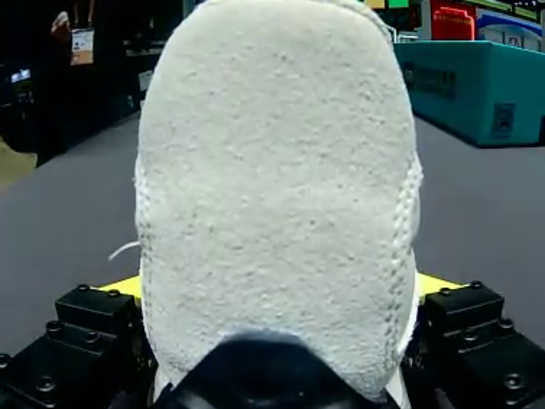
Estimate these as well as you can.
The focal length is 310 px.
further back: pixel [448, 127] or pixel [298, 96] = pixel [448, 127]
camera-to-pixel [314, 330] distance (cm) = 5.7
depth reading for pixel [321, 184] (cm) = 5.5
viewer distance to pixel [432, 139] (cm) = 37.8
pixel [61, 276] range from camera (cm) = 15.7
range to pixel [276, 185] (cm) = 5.5
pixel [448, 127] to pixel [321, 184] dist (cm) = 45.0
